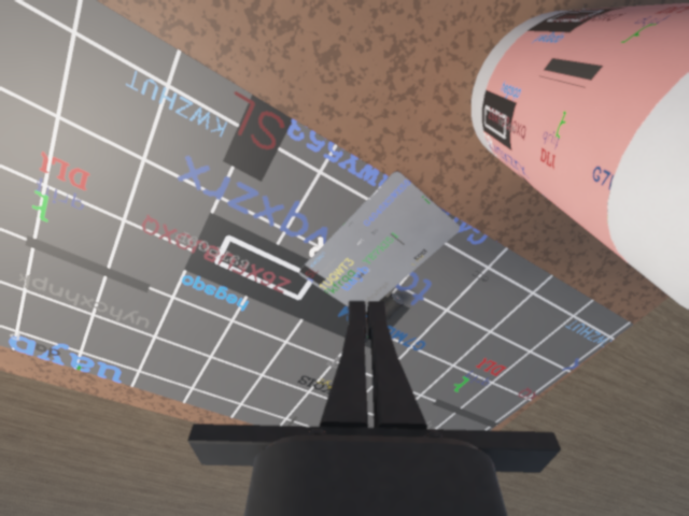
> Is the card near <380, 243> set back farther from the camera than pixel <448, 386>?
no
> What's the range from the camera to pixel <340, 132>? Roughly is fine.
approx. 18 cm
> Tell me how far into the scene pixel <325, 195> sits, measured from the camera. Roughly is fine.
approx. 20 cm
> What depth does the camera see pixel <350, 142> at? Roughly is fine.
approx. 18 cm
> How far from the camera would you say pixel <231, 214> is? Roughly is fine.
approx. 20 cm
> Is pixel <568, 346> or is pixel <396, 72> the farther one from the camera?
pixel <568, 346>
